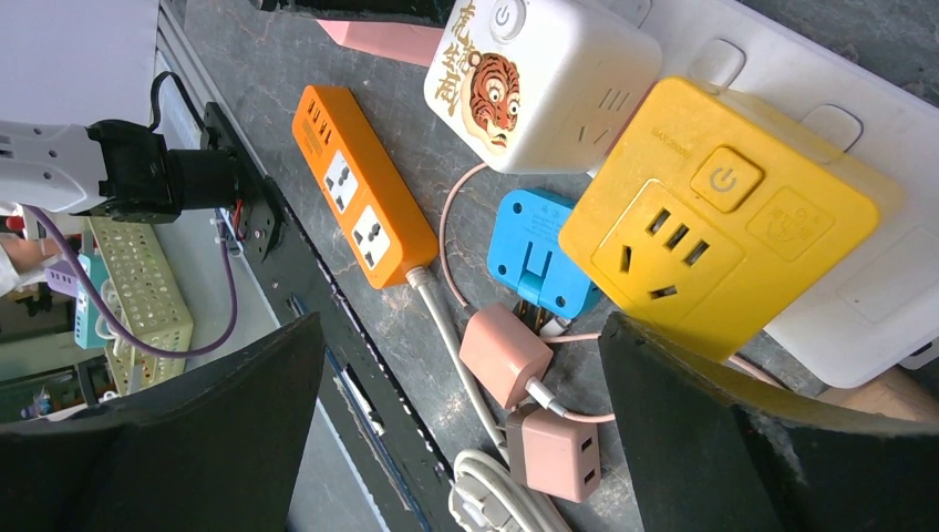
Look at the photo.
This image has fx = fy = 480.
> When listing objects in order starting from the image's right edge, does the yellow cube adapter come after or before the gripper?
Before
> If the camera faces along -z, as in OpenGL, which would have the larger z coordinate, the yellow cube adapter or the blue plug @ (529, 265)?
The yellow cube adapter
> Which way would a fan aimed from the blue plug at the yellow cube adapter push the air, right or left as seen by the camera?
Right
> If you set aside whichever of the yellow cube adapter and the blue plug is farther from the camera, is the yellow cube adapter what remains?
Yes
